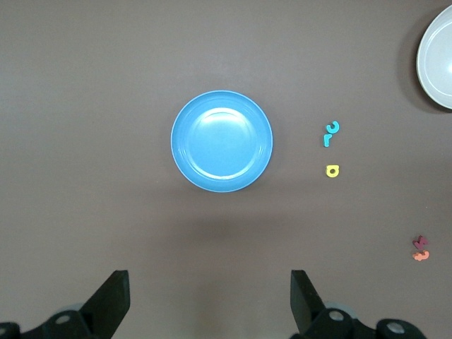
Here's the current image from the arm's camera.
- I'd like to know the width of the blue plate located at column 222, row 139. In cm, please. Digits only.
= 19.7
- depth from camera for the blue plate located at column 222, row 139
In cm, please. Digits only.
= 54.7
